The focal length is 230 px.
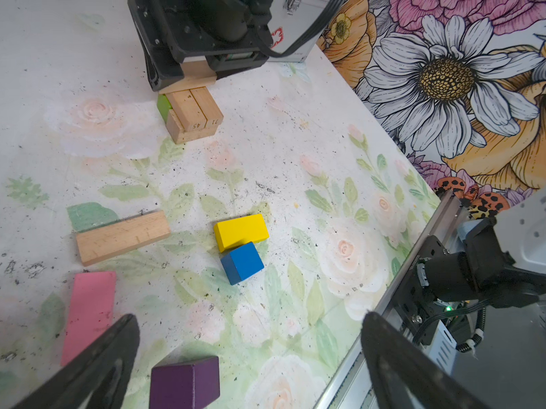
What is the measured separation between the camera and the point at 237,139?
33.9cm

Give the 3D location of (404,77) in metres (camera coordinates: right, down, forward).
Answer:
(0.320, -0.292, 0.590)

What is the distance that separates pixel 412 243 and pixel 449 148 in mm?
292

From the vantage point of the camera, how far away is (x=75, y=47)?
0.267 m

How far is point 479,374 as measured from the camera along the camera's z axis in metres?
0.383

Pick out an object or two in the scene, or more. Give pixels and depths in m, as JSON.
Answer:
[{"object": "purple block", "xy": [185, 382], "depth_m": 0.175}, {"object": "green block", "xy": [163, 106], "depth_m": 0.275}, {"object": "yellow block", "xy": [240, 232], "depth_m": 0.263}, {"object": "pink block", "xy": [88, 315], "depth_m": 0.168}, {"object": "loose tan bar", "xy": [122, 237], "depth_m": 0.200}, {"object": "blue cube", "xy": [242, 261], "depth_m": 0.234}]

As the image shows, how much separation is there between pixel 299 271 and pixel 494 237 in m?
0.243

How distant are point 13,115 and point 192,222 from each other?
0.666 ft

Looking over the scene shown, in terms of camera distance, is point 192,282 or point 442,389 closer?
point 442,389

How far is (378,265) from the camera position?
14.78 inches

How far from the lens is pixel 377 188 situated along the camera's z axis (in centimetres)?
46.3

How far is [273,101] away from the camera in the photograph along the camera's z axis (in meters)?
0.420

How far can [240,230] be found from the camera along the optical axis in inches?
10.37

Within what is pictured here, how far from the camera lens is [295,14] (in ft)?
1.313

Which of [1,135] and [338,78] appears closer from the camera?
[1,135]

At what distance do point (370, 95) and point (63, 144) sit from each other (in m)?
0.685

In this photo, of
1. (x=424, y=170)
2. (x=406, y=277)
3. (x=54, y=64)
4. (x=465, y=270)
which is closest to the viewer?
(x=54, y=64)

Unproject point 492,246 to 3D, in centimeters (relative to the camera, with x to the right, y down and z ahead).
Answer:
(27.0, 4.8, 31.5)
